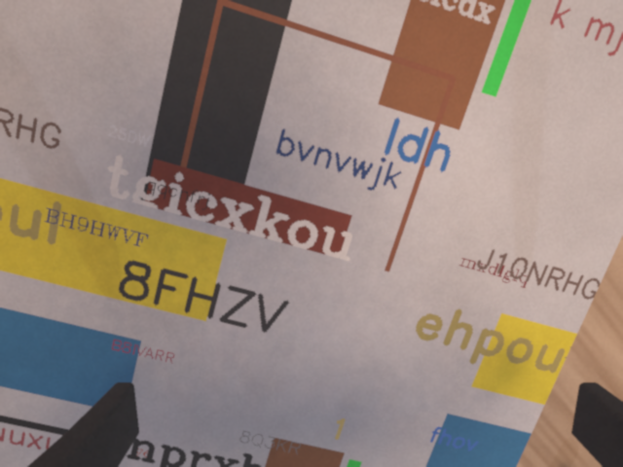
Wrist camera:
What planar nudge makes the fingers point straight at the sheet of paper seen at (303, 222)?
A) 0.5 in to the left / 1.6 in down B) 0.5 in to the left / 1.6 in up
B
am I lined up on the spot at (279, 74) to within 1.4 in
A) No B) Yes
A
tcp to the sheet of paper seen at (303, 222) along the approach axis, how far
Report lengths in inches.
0.8 in
